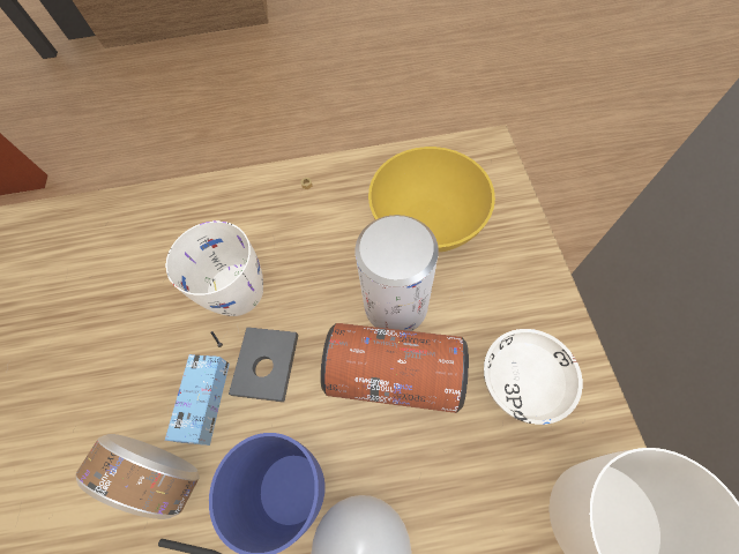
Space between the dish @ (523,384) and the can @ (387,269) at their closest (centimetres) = 6.8
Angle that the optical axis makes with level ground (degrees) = 63
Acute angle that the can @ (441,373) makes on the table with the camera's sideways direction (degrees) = 8
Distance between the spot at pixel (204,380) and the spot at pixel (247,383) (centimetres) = 3.9
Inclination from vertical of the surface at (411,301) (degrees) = 0
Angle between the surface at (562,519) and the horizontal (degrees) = 86
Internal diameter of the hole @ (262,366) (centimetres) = 2.0
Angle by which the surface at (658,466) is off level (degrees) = 87
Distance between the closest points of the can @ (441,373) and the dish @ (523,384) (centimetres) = 2.0
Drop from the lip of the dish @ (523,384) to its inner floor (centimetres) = 1.5
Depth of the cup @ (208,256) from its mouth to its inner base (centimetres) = 7.1
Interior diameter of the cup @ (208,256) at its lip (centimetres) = 7.6
